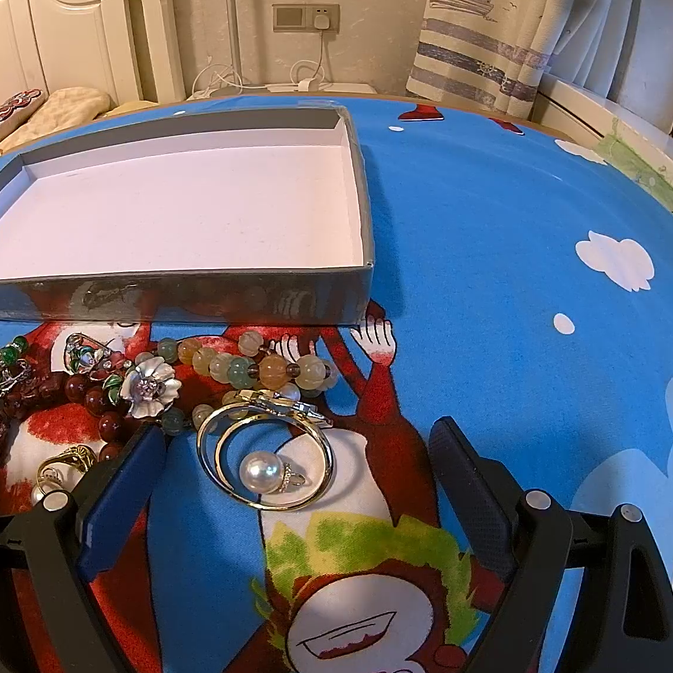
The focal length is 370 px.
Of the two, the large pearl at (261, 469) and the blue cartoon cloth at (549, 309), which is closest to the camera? The large pearl.
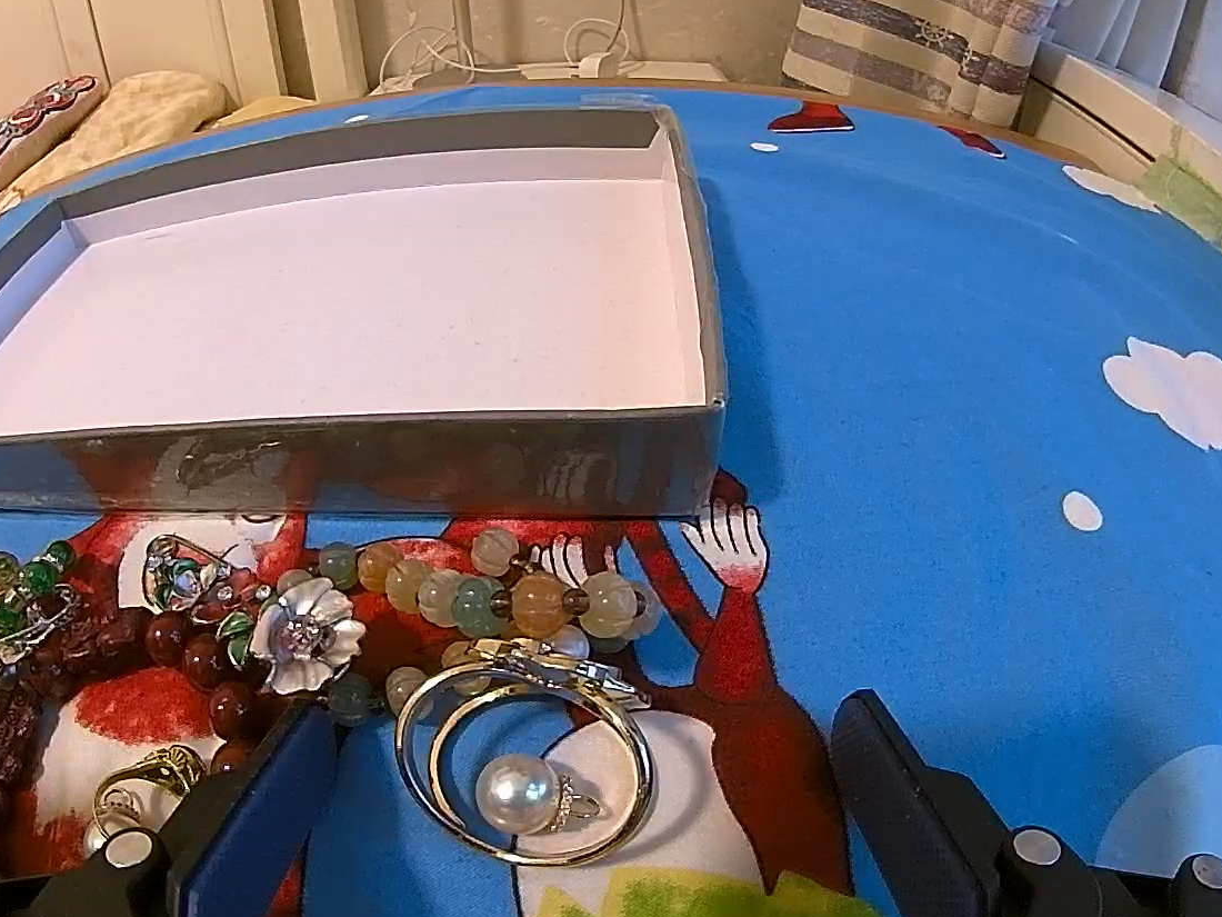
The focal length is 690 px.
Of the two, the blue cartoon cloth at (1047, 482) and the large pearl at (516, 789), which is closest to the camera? The large pearl.
